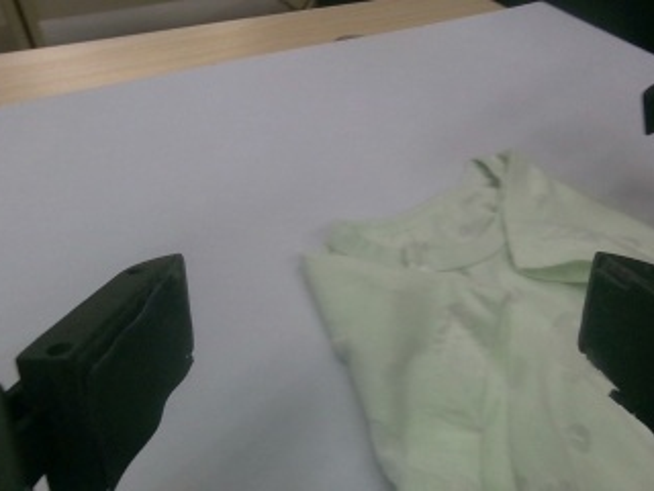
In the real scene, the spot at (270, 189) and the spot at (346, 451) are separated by 13 cm, point to point.
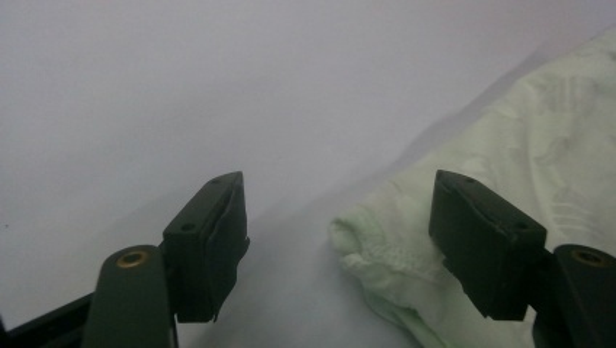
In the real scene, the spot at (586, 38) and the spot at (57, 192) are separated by 34 cm, point to point.
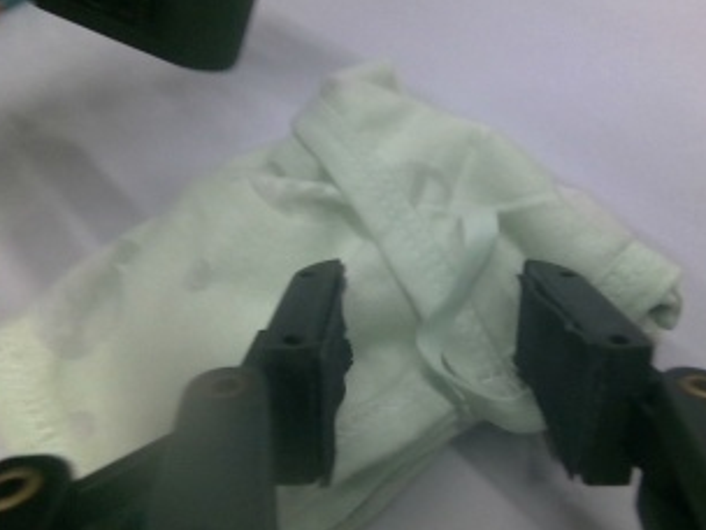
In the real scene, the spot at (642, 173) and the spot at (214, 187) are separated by 11 cm, point to point.
